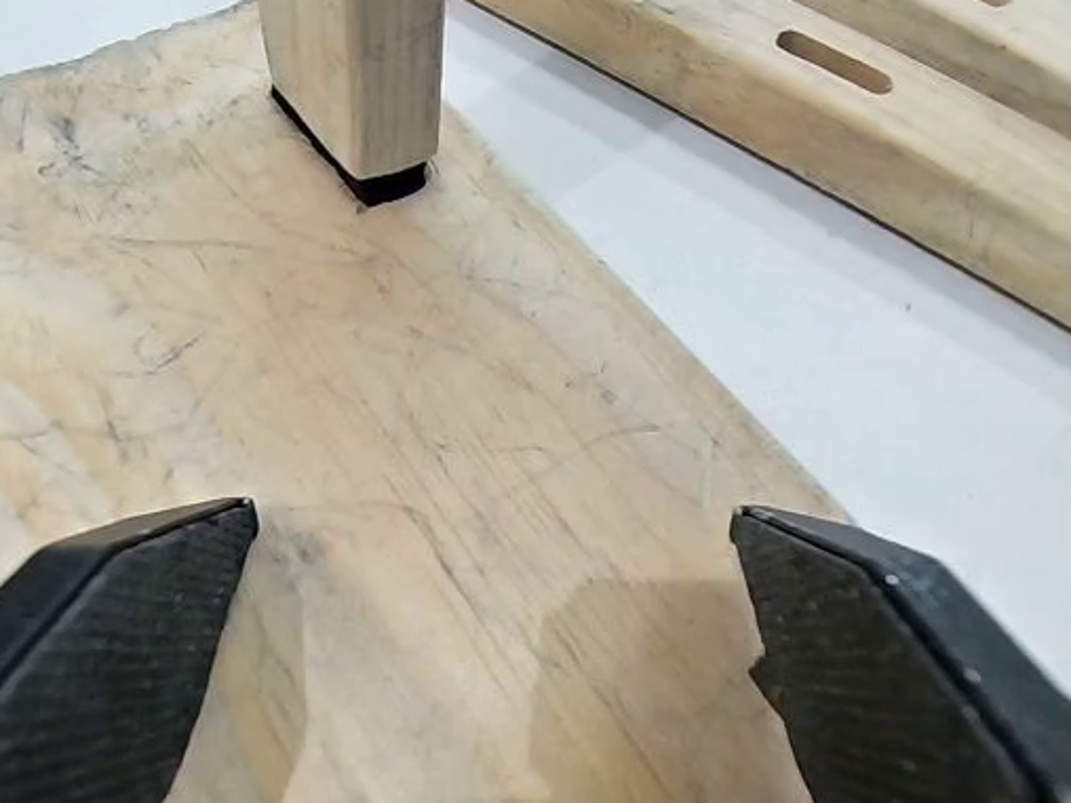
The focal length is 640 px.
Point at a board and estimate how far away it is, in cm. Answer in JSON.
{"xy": [1017, 203], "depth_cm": 15.6}
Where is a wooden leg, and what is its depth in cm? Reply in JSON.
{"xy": [351, 20], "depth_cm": 10.7}
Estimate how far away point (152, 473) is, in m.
0.104
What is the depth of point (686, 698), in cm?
9.7
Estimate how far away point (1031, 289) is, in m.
0.164
